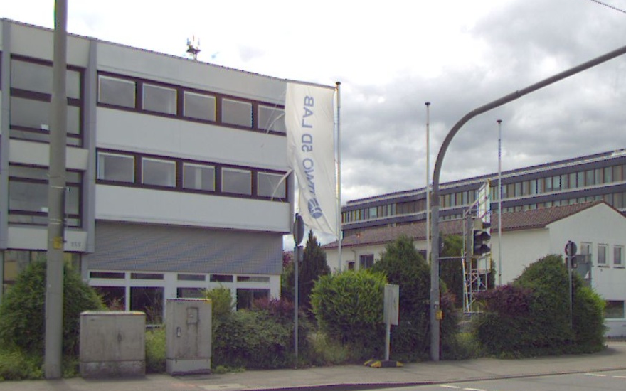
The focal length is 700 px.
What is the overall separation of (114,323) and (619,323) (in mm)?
41468

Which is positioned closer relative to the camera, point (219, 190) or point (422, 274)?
point (422, 274)

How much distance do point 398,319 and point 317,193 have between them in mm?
4518

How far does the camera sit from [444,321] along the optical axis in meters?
16.9

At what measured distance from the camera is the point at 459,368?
14.4m

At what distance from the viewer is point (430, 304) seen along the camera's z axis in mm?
16435

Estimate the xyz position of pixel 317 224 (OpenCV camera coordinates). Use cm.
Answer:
(12, 77, 1908)

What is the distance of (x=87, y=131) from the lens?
32859 millimetres

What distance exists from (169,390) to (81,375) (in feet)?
6.27

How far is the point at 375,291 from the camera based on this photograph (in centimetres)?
1579

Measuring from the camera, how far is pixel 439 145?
16.7 m

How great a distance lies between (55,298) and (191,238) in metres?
24.4

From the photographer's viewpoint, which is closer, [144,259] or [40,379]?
[40,379]

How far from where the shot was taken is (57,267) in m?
12.1

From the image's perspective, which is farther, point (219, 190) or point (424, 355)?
point (219, 190)

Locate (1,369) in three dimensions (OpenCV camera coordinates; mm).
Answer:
(-5330, 2847, 11711)

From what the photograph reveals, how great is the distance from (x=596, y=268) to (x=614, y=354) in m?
28.7

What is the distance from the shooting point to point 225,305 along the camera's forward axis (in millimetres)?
14800

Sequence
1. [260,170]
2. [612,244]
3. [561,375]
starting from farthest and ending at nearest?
[612,244] → [260,170] → [561,375]

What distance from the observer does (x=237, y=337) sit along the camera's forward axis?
46.3 feet

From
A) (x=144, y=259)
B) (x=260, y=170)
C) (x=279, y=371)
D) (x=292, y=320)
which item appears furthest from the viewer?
(x=260, y=170)

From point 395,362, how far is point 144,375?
5.58 metres

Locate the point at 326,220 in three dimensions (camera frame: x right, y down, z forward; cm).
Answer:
(35, 67, 1925)
